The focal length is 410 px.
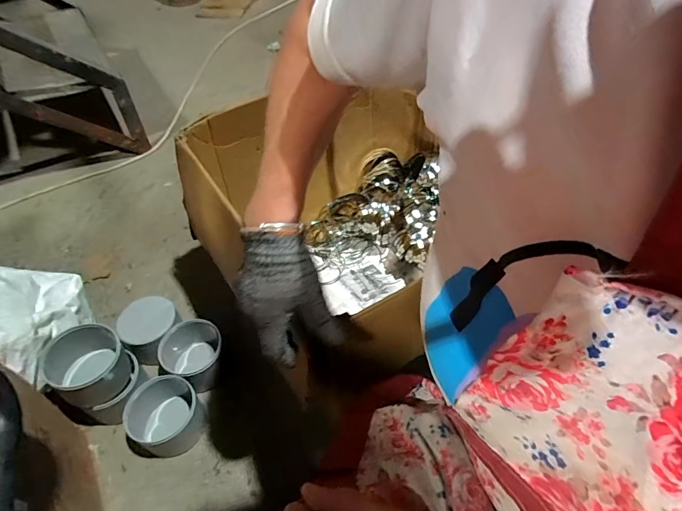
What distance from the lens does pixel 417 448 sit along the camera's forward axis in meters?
0.308

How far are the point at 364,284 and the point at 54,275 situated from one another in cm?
60.0

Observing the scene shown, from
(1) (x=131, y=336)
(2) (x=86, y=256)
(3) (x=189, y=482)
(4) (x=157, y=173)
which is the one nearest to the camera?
(3) (x=189, y=482)

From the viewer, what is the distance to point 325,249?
93.1 cm

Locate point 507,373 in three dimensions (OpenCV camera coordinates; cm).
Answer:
(6.9, 4.8, 16.8)

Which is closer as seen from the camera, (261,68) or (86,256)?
(86,256)

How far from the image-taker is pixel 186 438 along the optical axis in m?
0.684

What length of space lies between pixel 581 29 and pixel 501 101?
3.6cm

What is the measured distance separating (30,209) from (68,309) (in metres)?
0.596

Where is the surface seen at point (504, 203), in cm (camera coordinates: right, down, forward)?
(7.2, -2.3, 17.9)

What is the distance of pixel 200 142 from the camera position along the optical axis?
0.704 meters

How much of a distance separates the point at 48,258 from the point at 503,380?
3.581 ft

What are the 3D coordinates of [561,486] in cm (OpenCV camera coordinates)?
(9.6, 10.1, 17.8)

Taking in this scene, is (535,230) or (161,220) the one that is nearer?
(535,230)

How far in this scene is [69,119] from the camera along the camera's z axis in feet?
3.532

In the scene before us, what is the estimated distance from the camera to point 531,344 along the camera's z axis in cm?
15.2

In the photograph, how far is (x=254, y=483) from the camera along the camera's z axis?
25.11 inches

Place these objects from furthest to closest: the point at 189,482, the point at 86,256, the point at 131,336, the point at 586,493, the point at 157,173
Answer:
1. the point at 157,173
2. the point at 86,256
3. the point at 131,336
4. the point at 189,482
5. the point at 586,493

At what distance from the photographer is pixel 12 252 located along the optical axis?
987 mm

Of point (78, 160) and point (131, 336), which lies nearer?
point (131, 336)

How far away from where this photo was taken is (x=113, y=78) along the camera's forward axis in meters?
1.082

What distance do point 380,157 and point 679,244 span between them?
924mm

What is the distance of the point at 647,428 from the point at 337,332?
0.837ft
